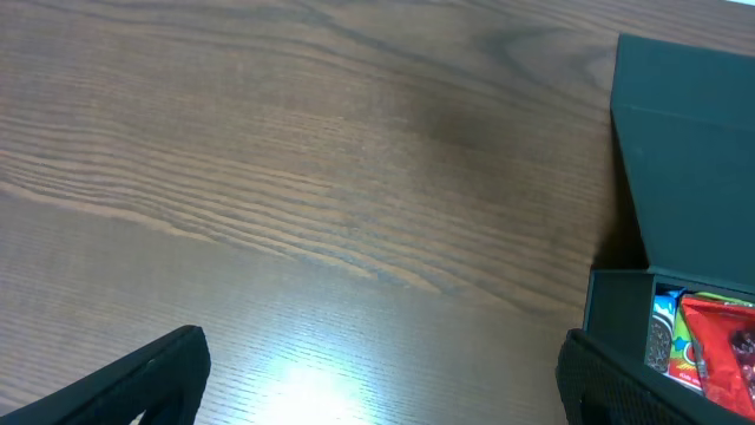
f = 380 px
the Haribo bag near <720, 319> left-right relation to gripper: right
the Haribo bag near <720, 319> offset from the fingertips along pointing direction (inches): 6.4
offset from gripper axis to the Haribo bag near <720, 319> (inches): right by 10.6, down by 5.3
